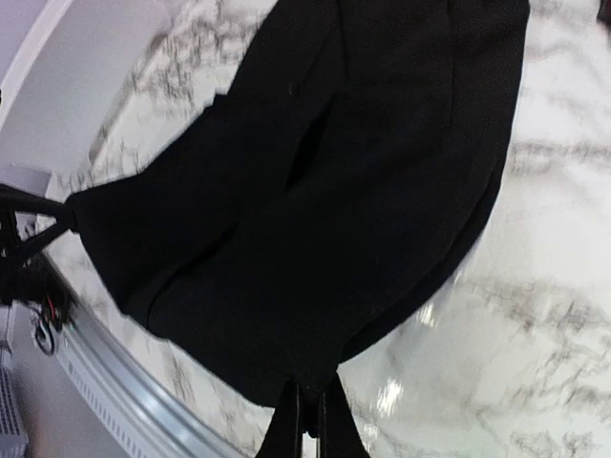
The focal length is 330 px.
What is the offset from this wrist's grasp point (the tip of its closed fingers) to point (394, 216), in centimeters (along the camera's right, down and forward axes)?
(6.0, -5.9, 11.0)

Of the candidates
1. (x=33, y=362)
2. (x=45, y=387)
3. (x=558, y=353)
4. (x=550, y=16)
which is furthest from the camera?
(x=33, y=362)

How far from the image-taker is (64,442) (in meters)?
0.357

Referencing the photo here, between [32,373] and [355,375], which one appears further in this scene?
[32,373]

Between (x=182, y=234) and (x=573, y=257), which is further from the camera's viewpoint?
(x=182, y=234)

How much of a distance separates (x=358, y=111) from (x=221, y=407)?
0.271 metres

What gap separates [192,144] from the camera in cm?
30.1

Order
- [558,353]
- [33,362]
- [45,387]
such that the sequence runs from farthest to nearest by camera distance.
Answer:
[33,362] → [45,387] → [558,353]

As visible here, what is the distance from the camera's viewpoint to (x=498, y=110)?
0.650 ft

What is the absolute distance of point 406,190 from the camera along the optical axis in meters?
0.206

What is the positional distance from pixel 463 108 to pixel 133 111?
1.374 feet

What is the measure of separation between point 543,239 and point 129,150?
457mm

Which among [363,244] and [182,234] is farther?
[182,234]

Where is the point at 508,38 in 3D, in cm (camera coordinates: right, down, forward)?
(17.3, -15.4, 20.1)

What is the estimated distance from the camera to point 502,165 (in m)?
0.196

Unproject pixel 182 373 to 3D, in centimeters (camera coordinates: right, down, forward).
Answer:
(-10.9, 13.9, 27.8)

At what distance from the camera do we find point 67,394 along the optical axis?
36.6 cm

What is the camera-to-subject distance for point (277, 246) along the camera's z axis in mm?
223

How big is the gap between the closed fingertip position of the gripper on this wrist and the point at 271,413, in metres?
0.171

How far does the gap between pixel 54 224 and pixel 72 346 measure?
0.286 meters

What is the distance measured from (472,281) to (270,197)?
0.154 metres

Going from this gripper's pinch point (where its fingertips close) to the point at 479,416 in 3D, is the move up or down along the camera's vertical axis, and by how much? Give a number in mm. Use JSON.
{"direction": "down", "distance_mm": 75}

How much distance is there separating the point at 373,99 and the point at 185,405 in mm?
314

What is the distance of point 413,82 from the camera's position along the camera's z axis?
0.224m

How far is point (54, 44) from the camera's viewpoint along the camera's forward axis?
0.942 ft

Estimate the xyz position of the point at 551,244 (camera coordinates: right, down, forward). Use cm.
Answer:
(17.0, 1.2, 17.5)

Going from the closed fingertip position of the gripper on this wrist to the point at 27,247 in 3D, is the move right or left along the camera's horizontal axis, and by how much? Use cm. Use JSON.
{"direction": "left", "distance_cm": 20.0}
